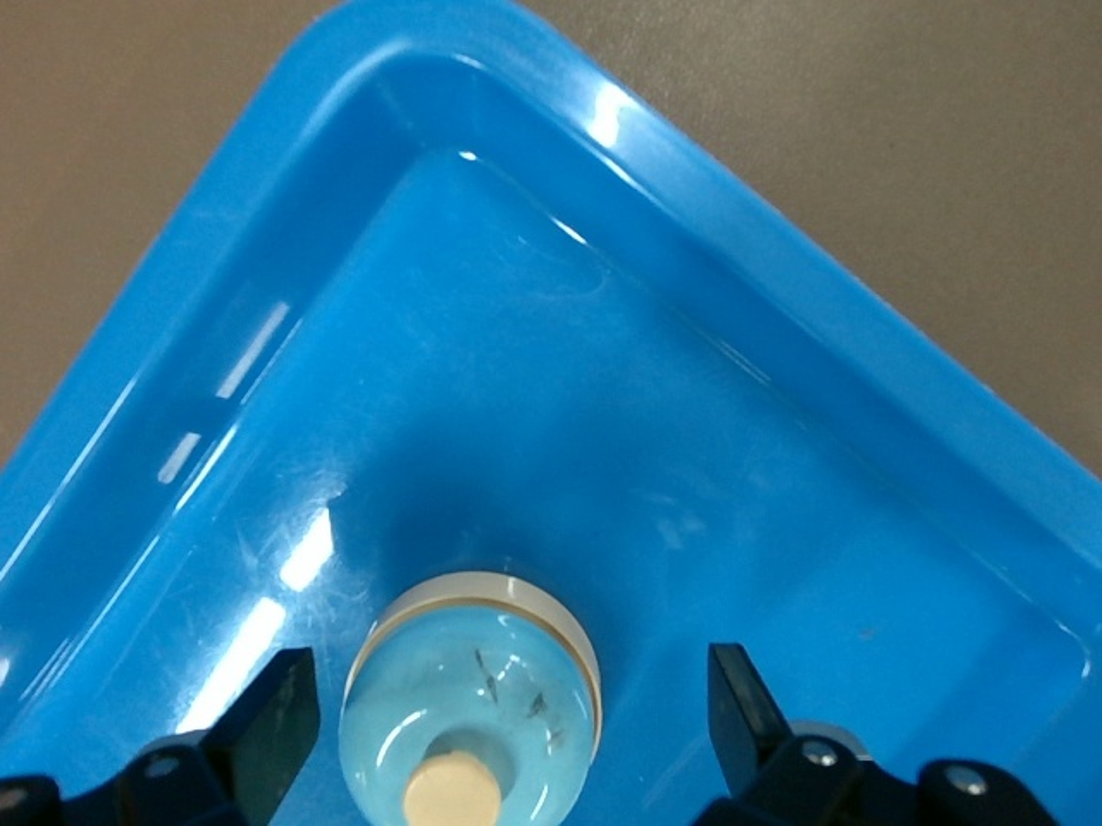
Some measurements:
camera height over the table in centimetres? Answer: 16.9
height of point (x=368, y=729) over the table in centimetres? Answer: 3.5
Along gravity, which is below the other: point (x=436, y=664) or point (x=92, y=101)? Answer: point (x=92, y=101)
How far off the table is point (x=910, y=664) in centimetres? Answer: 0.0
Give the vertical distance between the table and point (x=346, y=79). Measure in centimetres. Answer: 3.4
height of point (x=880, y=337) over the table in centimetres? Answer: 3.2
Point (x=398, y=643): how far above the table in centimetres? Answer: 2.6
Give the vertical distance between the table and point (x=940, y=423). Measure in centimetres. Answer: 3.2
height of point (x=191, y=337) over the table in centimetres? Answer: 3.1
